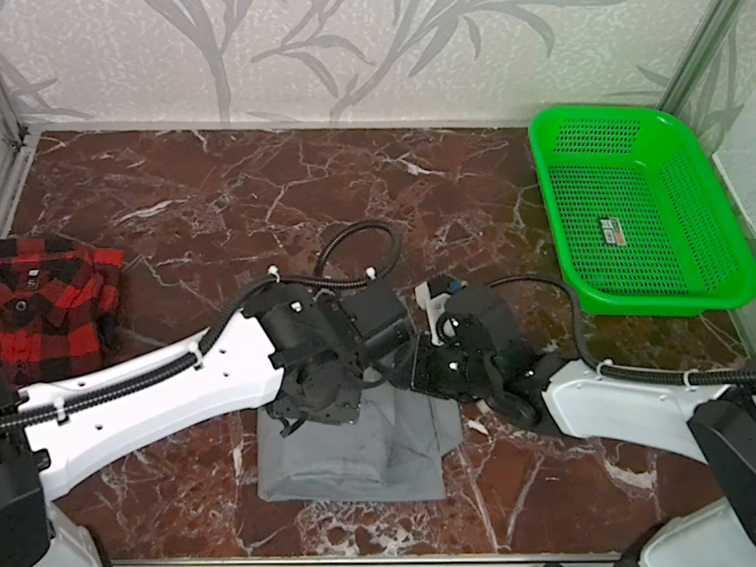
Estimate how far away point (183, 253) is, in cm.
107.4
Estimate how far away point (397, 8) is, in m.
1.11
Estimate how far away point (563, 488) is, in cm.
84.6
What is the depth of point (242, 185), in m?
1.17
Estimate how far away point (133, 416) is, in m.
0.46
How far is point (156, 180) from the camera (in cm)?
117.1
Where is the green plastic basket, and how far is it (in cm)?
(641, 225), 110.9 cm
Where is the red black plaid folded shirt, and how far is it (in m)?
(0, 302), 0.909 m
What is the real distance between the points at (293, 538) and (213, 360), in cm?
43.1
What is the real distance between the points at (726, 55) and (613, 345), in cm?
52.4
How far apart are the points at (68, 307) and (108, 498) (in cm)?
25.5
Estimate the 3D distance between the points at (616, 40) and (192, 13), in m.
0.72
